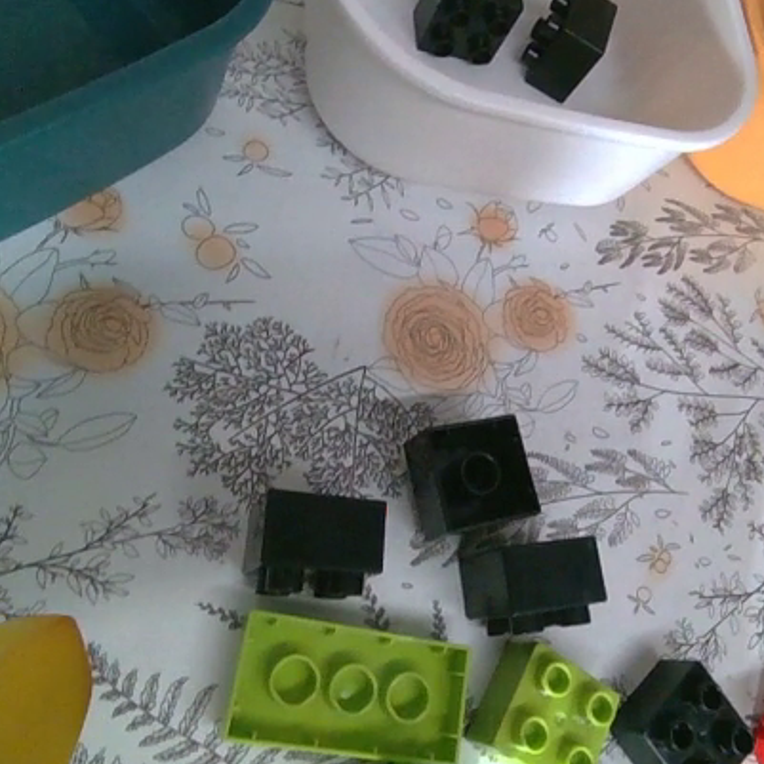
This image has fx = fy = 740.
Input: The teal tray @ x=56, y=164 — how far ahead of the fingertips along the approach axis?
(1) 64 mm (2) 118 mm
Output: 2
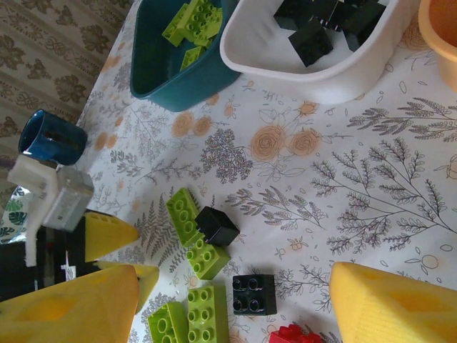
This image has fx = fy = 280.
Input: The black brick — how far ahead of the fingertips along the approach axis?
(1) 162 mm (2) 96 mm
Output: 2
